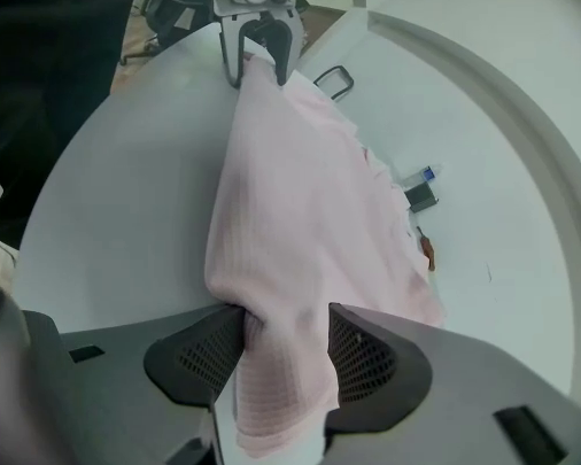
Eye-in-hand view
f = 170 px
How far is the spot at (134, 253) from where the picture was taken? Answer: About 0.083 metres.
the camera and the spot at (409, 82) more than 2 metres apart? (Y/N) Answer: N.
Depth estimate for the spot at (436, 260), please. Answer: About 0.632 metres.
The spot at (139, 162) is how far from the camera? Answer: About 0.098 metres.
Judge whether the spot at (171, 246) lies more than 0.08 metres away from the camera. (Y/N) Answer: Y.
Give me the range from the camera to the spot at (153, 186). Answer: About 0.101 metres.
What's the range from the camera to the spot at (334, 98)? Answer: About 1.207 metres.
